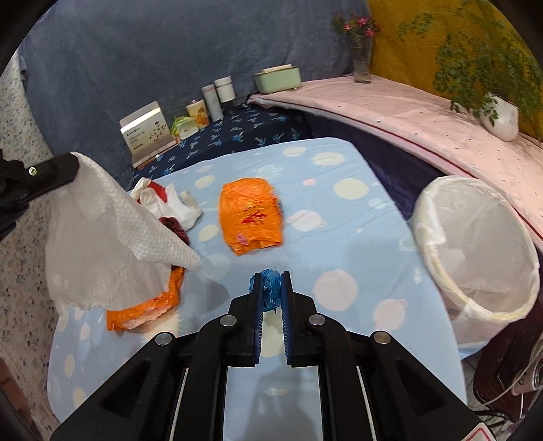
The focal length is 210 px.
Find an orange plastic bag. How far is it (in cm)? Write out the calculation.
Location: (251, 215)
Edge pixels: (219, 222), (280, 206)
Size in the image = √((280 - 219)² + (222 - 206)²) = 63 px
Actual size ≈ 8.8 cm
Depth = focal length · actual size / size in the image = 210 · 8.8 / 63 = 29.3 cm
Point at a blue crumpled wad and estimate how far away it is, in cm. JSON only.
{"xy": [270, 287], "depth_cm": 11.3}
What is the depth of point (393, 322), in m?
0.165
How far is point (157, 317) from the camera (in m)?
0.207
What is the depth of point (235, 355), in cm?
6.2
